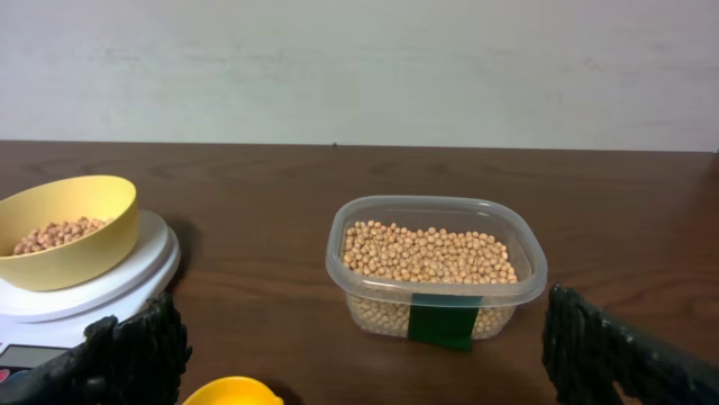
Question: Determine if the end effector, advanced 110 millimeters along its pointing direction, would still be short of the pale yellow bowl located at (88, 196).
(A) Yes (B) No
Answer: (A)

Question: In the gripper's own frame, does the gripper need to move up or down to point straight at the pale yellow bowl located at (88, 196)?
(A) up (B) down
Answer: (B)

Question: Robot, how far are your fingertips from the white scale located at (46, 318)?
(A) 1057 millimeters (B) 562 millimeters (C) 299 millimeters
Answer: (C)

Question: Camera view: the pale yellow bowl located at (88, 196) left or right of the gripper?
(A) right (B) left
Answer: (B)

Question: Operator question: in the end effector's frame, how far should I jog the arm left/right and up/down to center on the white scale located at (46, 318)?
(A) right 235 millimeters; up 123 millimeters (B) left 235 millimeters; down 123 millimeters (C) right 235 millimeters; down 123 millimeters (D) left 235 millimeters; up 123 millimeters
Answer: (B)

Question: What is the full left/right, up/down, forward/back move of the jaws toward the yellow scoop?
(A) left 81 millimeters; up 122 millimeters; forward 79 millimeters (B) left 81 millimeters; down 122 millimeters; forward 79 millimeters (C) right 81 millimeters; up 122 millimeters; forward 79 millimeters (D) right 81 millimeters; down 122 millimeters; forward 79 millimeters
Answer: (B)

